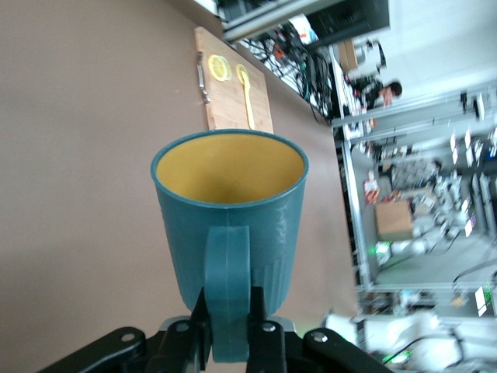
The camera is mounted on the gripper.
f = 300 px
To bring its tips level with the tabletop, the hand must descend 26.9 cm.
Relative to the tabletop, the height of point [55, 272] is 0.0 cm.
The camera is 36.3 cm above the tabletop.
